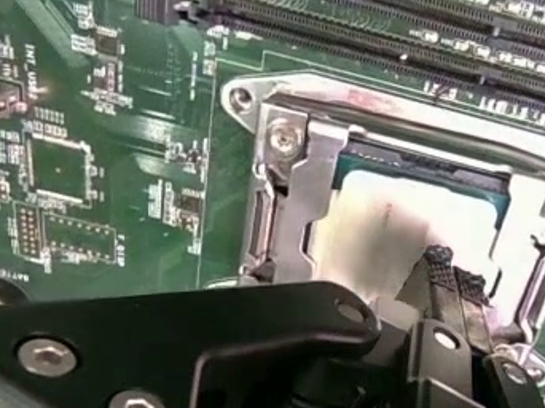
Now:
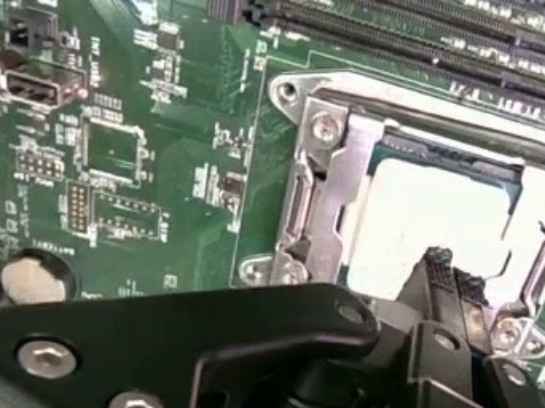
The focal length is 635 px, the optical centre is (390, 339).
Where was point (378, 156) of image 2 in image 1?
[345, 168]
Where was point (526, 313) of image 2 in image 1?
[522, 338]
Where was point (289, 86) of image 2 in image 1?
[243, 92]
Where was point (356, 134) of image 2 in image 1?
[318, 143]
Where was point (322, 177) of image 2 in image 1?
[284, 192]
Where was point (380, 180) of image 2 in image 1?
[348, 194]
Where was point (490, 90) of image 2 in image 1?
[468, 88]
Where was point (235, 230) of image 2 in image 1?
[196, 252]
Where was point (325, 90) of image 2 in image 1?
[282, 94]
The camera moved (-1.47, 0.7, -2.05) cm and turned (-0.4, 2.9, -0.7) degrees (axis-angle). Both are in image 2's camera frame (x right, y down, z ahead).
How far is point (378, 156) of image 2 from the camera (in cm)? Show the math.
Match in image 1: (345, 168)
Lens distortion: small
Without the rotation = (345, 168) rotated by (0.4, -2.9, 0.7) degrees = (315, 162)
Parallax in x = 315 - 378 = -63 px
Pixels from centre = 315 - 390 = -75 px
Depth = (focal length · move right - pixels from centre · move ahead) / parallax = (635 · (-1.47) - (-75) · (-2.05)) / (-63) = (-933.45 - 153.75) / (-63) = -1087.2 / (-63) = 17.3 cm
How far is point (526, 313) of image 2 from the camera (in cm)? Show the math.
Match in image 1: (522, 338)
Lens distortion: small
Without the rotation = (522, 338) rotated by (0.4, -2.9, 0.7) degrees = (489, 335)
Parallax in x = 489 - 526 = -37 px
Pixels from centre = 489 - 390 = 99 px
Depth = (focal length · move right - pixels from centre · move ahead) / parallax = (635 · (-1.47) - 99 · (-2.05)) / (-37) = (-933.45 - (-202.95)) / (-37) = -730.5 / (-37) = 19.7 cm
